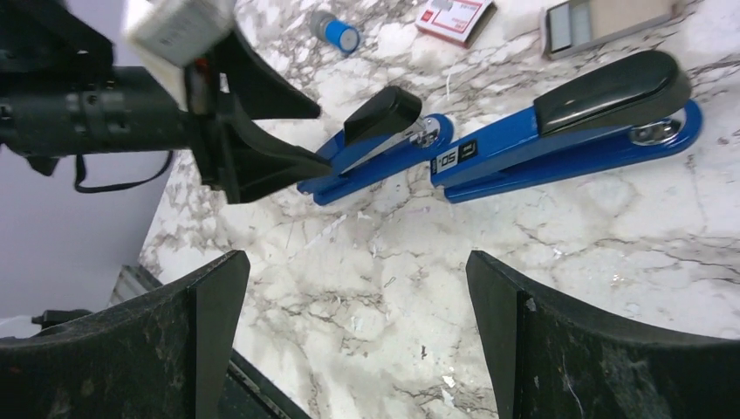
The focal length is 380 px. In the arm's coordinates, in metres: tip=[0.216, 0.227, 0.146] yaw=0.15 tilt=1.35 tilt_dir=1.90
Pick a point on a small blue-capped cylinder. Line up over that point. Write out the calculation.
Small blue-capped cylinder: at (332, 30)
Going straight down, the gripper lands at: (496, 305)
Gap right in the image ≈ -0.124 m
Gap up in the image ≈ 0.302 m
Image right, in the arm's axes = (cos(yaw), sin(yaw)) = (cos(0.15), sin(0.15)) = (0.989, 0.149)
Image up, in the arm's axes = (-sin(yaw), cos(yaw)) = (-0.149, 0.989)
Move = gap right × image right + gap up × image up = -0.124 × (0.989, 0.149) + 0.302 × (-0.149, 0.989) = (-0.168, 0.280) m
Goal = tip + move = (0.216, 0.227) + (-0.168, 0.280) = (0.048, 0.507) m
Distance to move = √((-0.168)² + 0.280²) = 0.327 m
Lined up before moving (within 0.02 m)? 0.327 ≥ 0.02, so no
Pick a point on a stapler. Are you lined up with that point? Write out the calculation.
Stapler: at (605, 124)
Going straight down, the gripper lands at: (496, 305)
Gap right in the image ≈ 0.088 m
Gap up in the image ≈ 0.074 m
Image right, in the arm's axes = (cos(yaw), sin(yaw)) = (cos(0.15), sin(0.15)) = (0.989, 0.149)
Image up, in the arm's axes = (-sin(yaw), cos(yaw)) = (-0.149, 0.989)
Move = gap right × image right + gap up × image up = 0.088 × (0.989, 0.149) + 0.074 × (-0.149, 0.989) = (0.076, 0.086) m
Goal = tip + move = (0.216, 0.227) + (0.076, 0.086) = (0.292, 0.313) m
Distance to move = √(0.076² + 0.086²) = 0.115 m
Lined up (within 0.02 m)? 0.115 ≥ 0.02, so no
